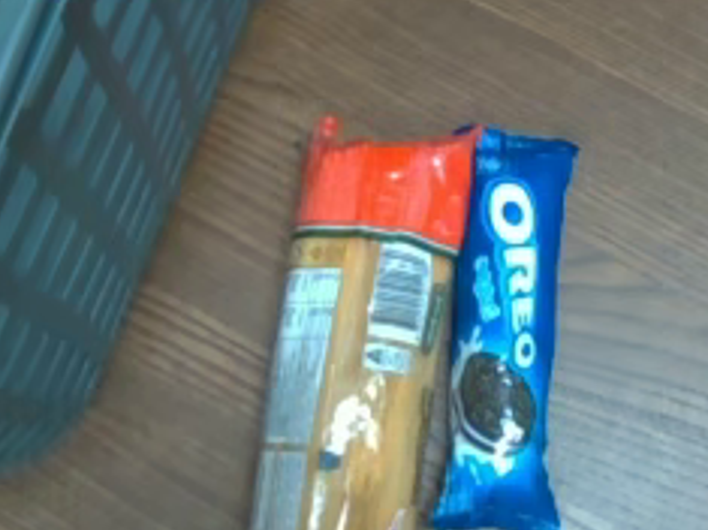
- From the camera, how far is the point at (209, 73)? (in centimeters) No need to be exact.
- Somewhere near 44cm.
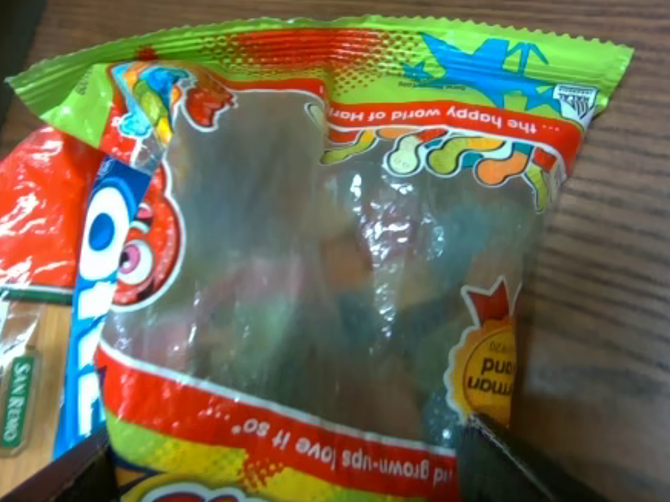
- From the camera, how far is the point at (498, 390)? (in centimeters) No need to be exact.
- Somewhere near 10cm.
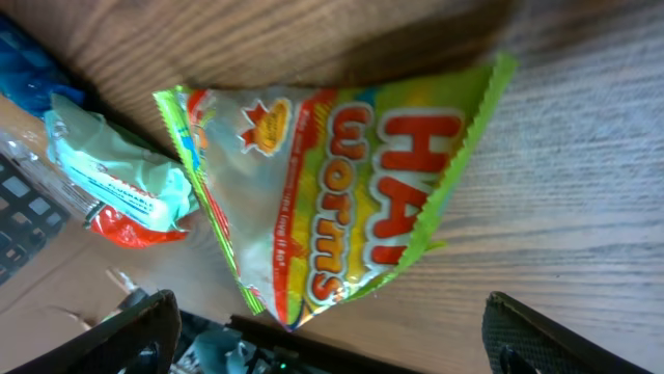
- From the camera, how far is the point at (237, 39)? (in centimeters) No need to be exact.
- Somewhere near 15cm.
